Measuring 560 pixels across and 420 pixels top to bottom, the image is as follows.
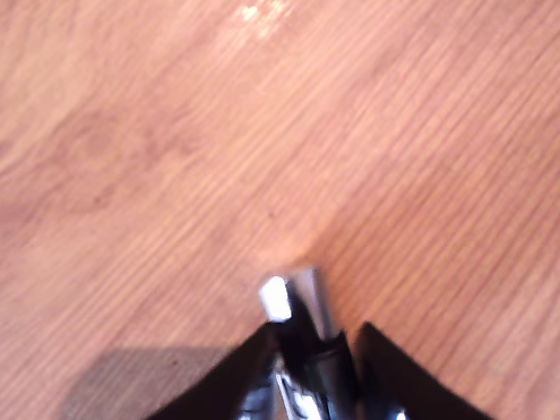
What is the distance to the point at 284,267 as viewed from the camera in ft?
0.44

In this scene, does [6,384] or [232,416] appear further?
[6,384]

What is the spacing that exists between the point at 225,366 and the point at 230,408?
1.7 centimetres

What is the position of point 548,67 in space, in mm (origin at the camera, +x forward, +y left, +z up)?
(135, -71, 38)

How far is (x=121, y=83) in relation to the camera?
13.1cm

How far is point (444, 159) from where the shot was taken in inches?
5.30

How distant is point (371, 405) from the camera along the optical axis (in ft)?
0.36

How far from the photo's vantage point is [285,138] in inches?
5.22

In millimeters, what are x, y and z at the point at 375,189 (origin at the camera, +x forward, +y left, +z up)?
(134, -25, 5)

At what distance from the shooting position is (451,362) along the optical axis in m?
0.14

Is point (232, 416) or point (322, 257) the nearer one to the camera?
point (232, 416)

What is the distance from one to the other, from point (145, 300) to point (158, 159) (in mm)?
36

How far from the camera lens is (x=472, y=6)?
0.13 metres

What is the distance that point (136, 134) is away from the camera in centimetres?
13.1

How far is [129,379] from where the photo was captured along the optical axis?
13.4cm

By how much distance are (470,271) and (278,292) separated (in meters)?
0.06

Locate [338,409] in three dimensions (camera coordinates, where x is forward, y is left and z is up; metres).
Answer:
(0.112, -0.013, -0.044)

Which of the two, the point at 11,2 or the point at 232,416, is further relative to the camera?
the point at 11,2

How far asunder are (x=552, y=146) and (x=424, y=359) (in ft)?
0.22

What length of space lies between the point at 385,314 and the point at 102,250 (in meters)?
0.07

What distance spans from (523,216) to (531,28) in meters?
0.05
